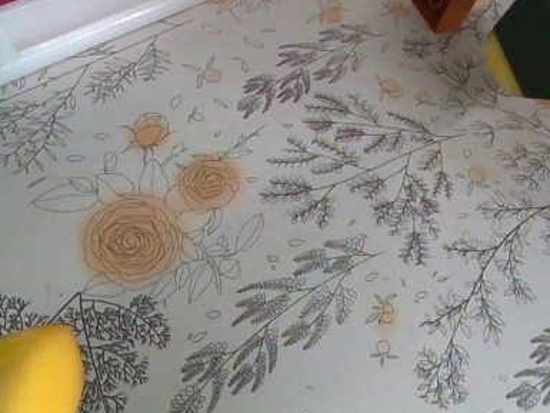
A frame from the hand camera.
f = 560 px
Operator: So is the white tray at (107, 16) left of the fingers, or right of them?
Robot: Left, I think.
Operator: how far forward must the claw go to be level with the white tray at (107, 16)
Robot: Approx. 183 mm.
